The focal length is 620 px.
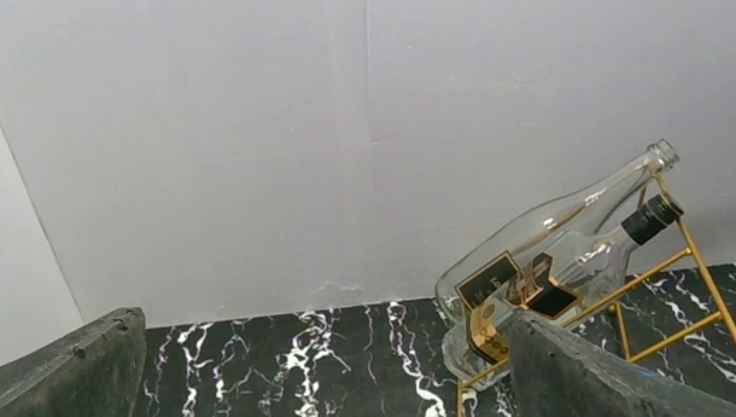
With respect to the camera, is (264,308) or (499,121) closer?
(499,121)

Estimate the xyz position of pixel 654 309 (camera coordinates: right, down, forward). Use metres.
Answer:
(0.360, 0.128, 0.785)

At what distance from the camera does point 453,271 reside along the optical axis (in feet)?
2.443

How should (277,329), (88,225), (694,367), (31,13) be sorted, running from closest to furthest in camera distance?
1. (31,13)
2. (694,367)
3. (88,225)
4. (277,329)

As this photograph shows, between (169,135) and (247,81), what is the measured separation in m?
0.111

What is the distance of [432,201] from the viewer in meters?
0.772

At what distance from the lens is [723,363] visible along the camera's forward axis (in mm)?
696

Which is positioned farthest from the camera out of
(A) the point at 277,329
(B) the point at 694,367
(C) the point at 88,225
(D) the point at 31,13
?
(A) the point at 277,329

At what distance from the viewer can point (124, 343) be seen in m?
0.133

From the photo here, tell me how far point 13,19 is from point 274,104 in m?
0.281

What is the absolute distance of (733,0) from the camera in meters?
0.698

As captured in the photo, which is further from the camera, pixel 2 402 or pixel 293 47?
pixel 293 47

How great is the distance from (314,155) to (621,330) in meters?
0.424

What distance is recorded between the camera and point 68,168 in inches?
27.71

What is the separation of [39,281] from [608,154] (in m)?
0.707

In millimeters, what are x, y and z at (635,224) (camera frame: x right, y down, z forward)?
(246, 15, 580)

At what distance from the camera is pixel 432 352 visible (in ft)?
2.434

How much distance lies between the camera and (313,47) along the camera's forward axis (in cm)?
67.1

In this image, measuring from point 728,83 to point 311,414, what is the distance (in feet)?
2.007

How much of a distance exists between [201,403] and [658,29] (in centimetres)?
66.3

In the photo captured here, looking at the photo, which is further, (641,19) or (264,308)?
(264,308)

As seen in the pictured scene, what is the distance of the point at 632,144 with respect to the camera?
76.7cm

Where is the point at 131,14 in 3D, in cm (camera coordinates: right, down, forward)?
(-24.5, -19.9, 63.4)
